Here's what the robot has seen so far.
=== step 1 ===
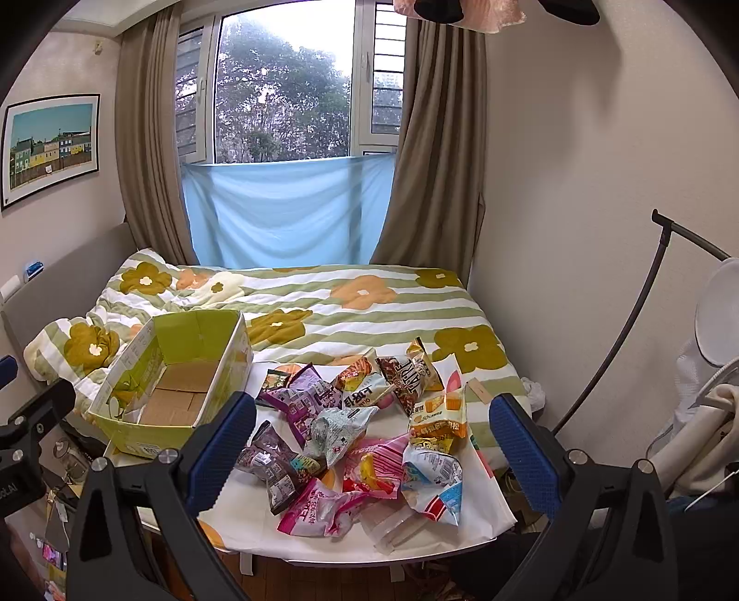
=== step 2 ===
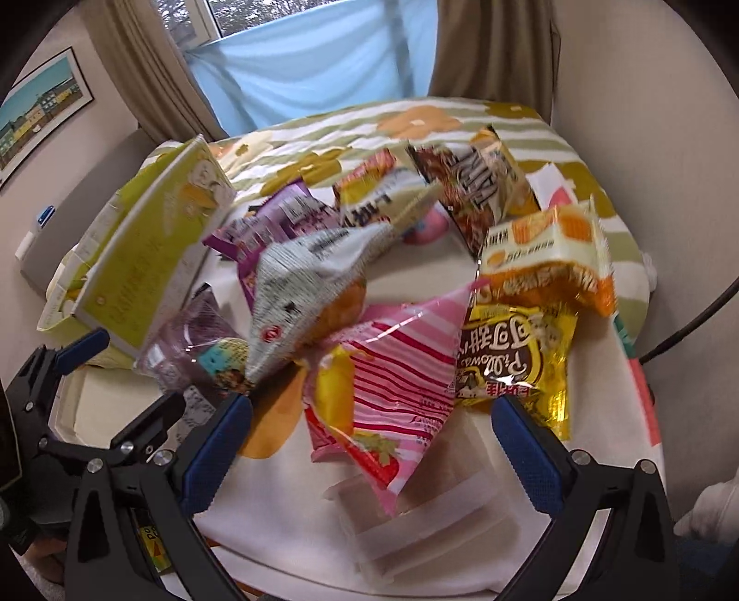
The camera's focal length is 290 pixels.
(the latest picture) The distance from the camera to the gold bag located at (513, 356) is 13.9 cm.
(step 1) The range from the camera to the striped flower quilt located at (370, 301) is 118.7 cm.
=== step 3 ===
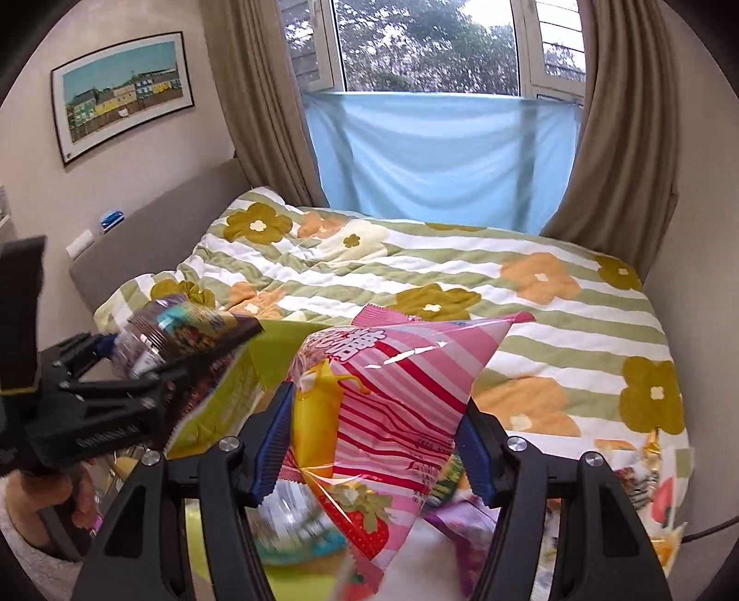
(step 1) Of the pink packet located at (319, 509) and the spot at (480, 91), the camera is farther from the spot at (480, 91).
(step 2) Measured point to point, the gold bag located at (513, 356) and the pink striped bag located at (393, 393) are 7.2 cm apart.
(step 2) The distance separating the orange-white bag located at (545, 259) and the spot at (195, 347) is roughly 23.2 cm.
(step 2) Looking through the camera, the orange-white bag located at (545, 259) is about 14.0 cm away.
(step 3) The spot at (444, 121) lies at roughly 102.2 cm from the camera.
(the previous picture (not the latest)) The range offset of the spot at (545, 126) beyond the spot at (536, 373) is 52.0 cm.
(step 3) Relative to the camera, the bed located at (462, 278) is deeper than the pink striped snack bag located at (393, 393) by 75.9 cm.
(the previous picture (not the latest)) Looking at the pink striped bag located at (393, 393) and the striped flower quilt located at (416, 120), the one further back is the striped flower quilt.
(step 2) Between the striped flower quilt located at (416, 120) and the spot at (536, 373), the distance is 94.9 cm.
